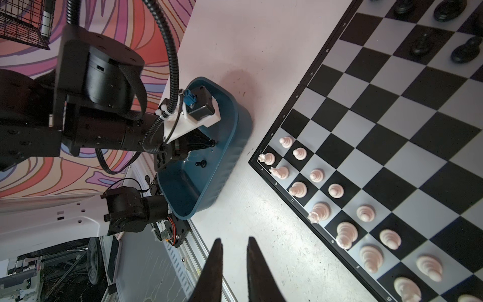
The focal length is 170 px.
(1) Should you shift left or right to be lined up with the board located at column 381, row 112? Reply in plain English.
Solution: The lateral correction needed for the board is to the right.
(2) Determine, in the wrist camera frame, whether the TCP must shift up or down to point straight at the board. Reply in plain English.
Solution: In the wrist camera image, pointing straight at the board requires the gripper to move up.
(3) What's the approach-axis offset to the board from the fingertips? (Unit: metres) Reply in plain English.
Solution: In the pointing direction, the distance still to close between the jaws and the board is 0.124 m.
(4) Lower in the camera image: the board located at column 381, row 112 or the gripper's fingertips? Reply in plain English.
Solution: The gripper's fingertips are lower in the camera image.
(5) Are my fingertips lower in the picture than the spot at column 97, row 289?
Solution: No.
